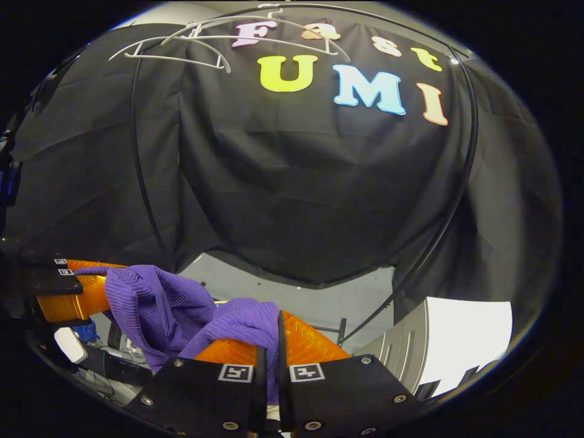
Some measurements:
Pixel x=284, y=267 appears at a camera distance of 1.130 m.
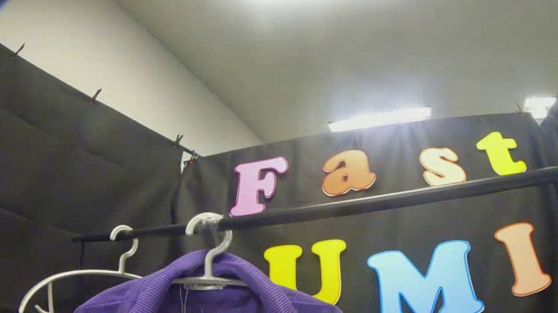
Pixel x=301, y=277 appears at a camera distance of 0.868 m.
